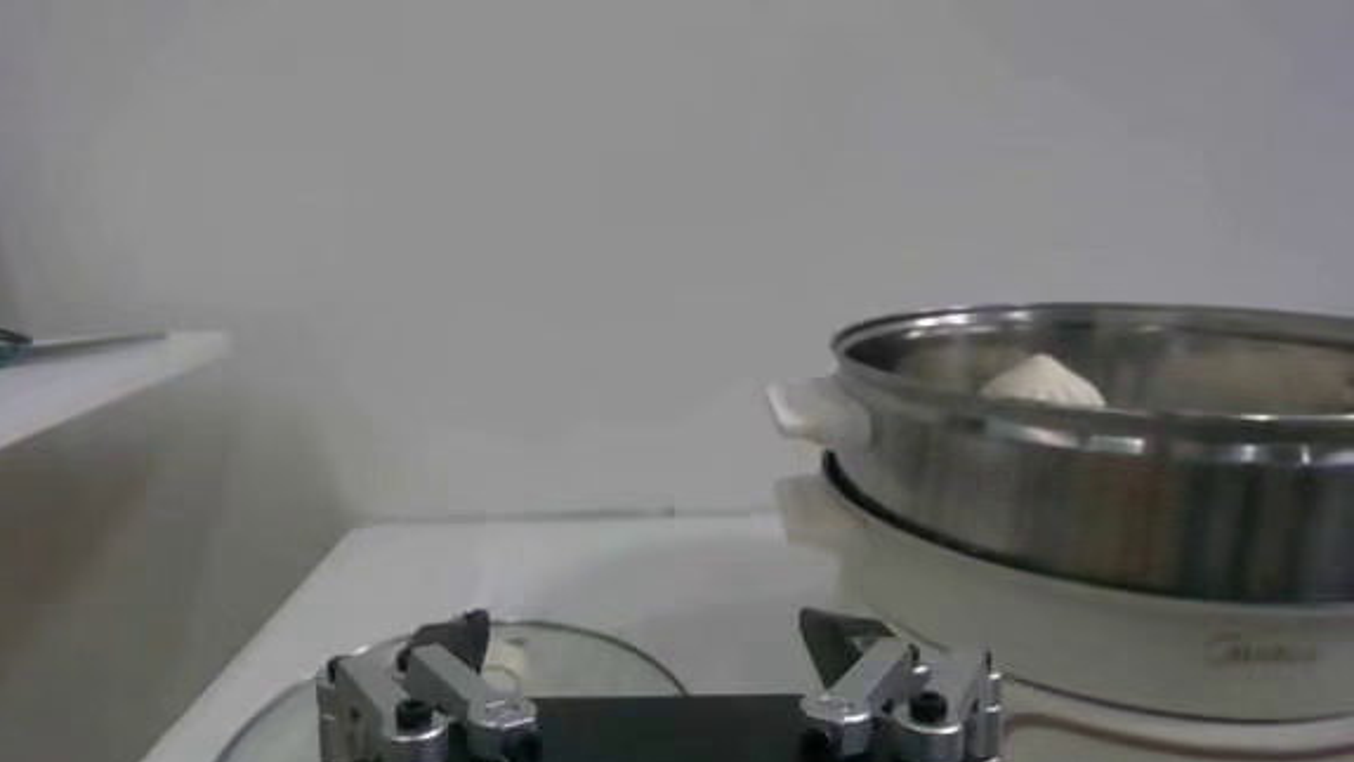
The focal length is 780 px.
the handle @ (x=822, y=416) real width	4.9 cm
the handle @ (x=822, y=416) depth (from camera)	39.1 cm
